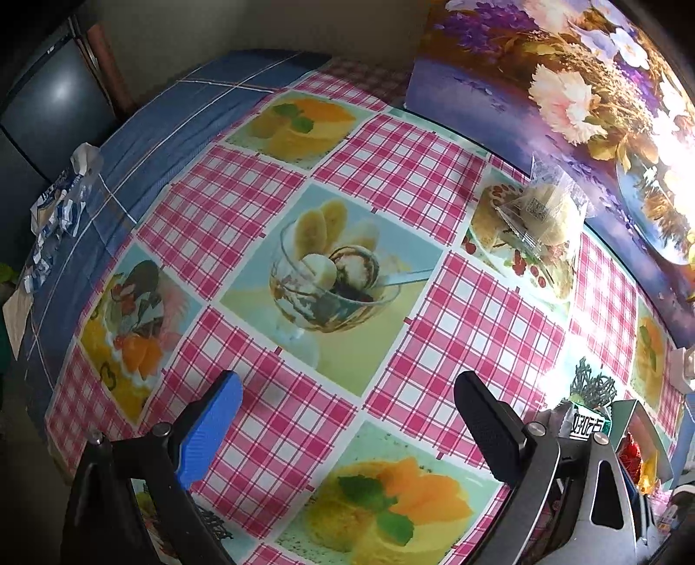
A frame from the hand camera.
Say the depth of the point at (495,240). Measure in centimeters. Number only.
18.3
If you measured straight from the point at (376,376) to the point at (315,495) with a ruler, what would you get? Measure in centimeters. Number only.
8.8
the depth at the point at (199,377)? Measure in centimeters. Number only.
15.4
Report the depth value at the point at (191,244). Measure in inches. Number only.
7.2
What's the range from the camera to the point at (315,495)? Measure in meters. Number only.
0.132
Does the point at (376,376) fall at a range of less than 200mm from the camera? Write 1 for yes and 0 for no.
1
